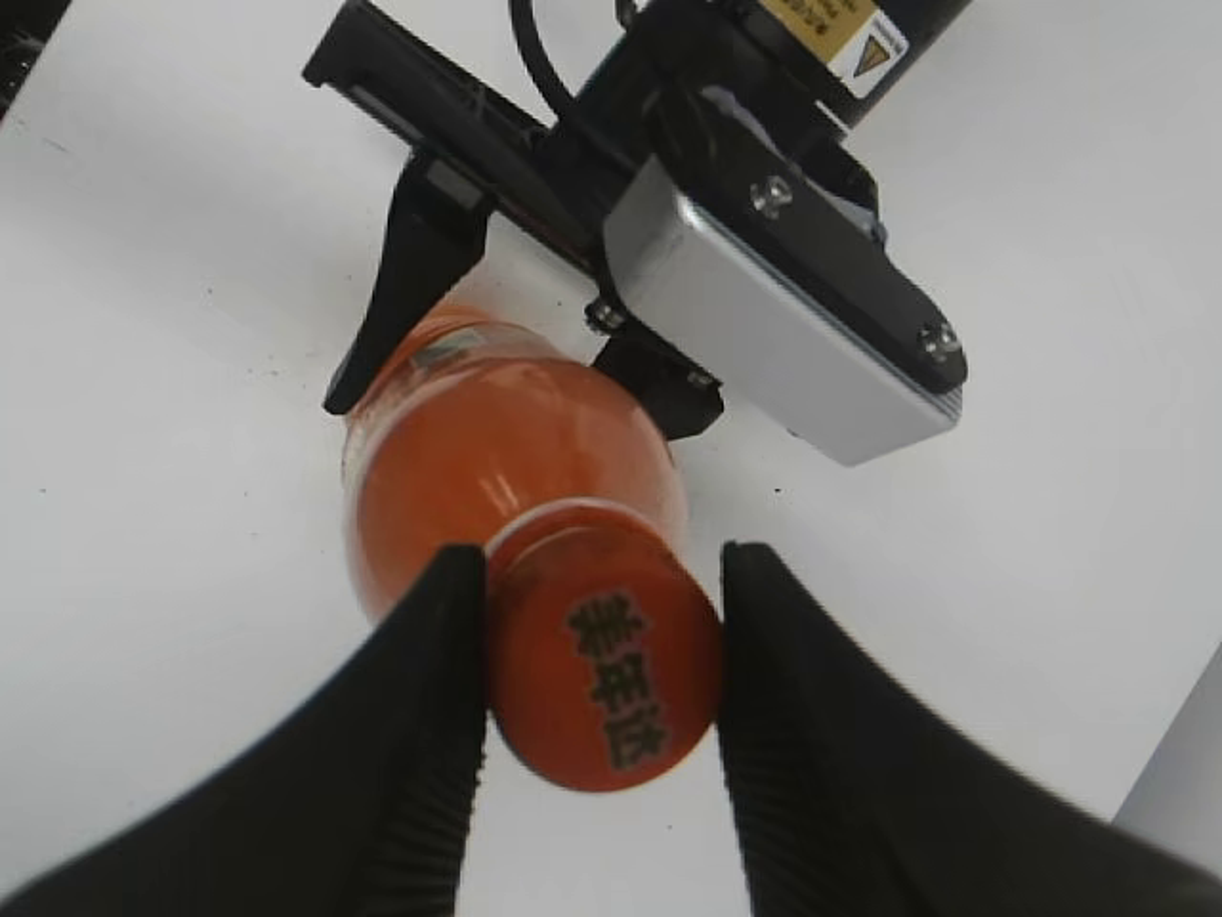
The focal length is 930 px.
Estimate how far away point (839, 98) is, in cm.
20.4
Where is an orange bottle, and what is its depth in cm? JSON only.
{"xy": [489, 440], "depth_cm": 14.8}
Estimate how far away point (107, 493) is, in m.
0.32
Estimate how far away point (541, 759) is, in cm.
11.0
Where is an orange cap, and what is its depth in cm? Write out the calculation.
Location: (604, 635)
Opposite edges: (605, 511), (605, 789)
Span in the image = 789 - 511 = 278 px
Real span ≈ 3.3 cm
Depth = focal length × real span / span in the image = 930 × 3.3 / 278 = 11.0 cm
